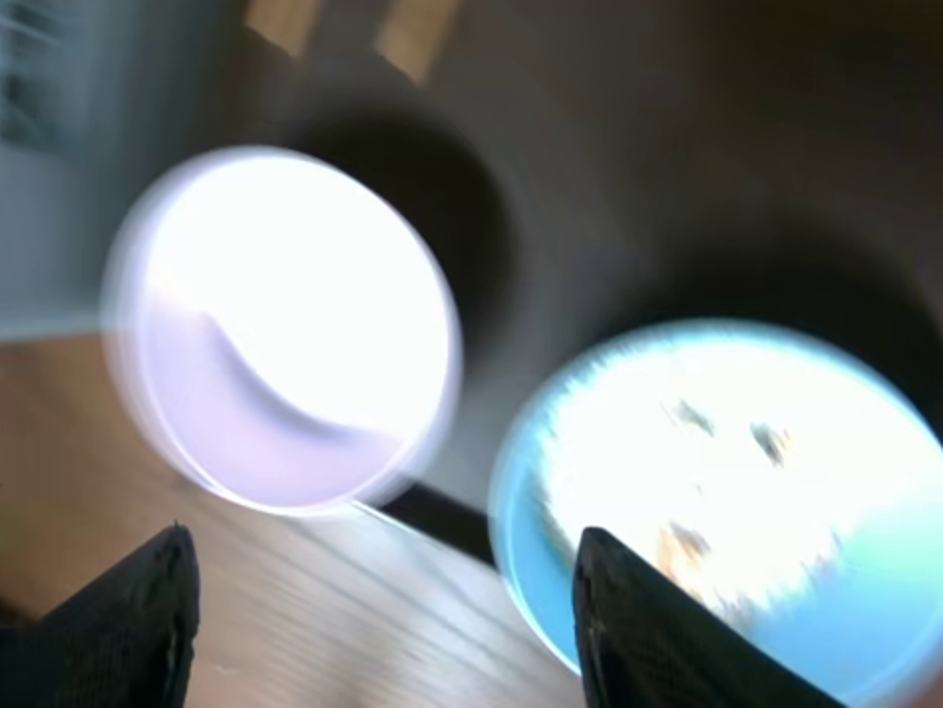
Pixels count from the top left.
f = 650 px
the light-blue bowl at (868, 637) forward separation from the fingertips along the gripper's axis (centimeters): 6.6
the light-blue bowl at (868, 637) lateral offset from the jaws (centimeters; positive means right): 14.4
TCP vertical move in camera frame for the light-blue bowl at (868, 637): down
